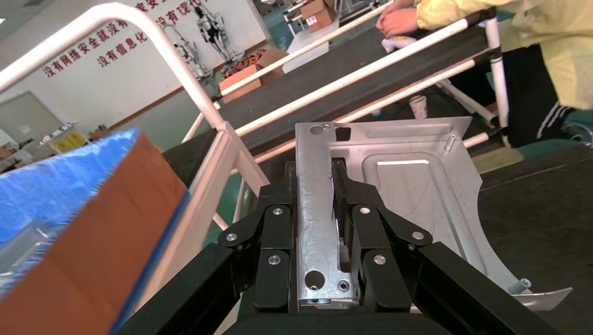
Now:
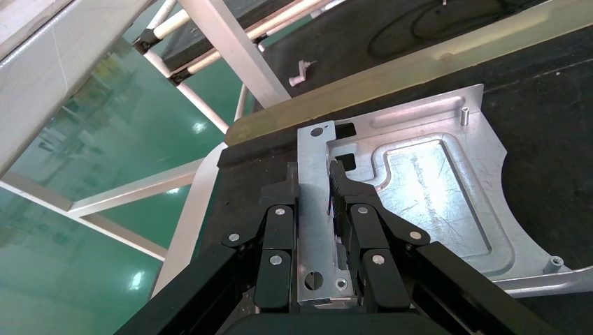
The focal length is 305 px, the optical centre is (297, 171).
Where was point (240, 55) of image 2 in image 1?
hidden
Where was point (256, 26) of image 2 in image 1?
[260, 157]
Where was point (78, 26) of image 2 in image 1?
[212, 194]
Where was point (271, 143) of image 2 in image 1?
hidden
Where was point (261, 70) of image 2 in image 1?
hidden
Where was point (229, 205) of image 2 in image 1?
hidden
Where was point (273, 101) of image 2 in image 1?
hidden
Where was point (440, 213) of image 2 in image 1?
hidden
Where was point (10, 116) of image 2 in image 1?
[198, 236]
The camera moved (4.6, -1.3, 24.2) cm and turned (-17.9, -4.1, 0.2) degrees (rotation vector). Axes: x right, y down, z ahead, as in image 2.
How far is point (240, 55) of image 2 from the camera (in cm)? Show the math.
In image 1: hidden, so can't triangulate
Estimated depth: about 35.5 cm
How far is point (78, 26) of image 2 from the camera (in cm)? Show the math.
In image 1: (212, 194)
Lens distortion: small
With the camera's turn undone = (212, 194) rotated by (17.9, 4.1, -0.2) degrees = (233, 98)
Disparity in x = 233 - 78 = 155 px
Pixels from centre = 233 - 297 = -64 px
Depth = (focal length * move right - pixels from centre * move ahead) / disparity = (305 * 4.6 - (-64) * 24.2) / 155 = (1403 - (-1548.8)) / 155 = 2951.8 / 155 = 19.0 cm
